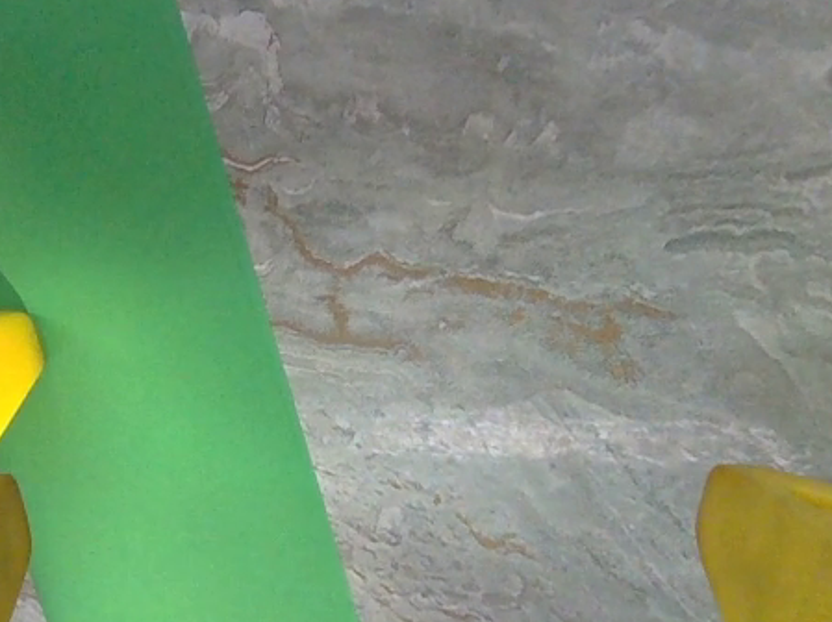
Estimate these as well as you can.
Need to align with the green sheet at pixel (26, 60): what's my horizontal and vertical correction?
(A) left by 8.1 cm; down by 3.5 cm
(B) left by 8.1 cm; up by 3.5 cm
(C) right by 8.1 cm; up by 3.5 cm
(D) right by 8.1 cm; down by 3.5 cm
B
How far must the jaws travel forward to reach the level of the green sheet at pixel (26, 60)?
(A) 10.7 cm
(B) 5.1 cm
A
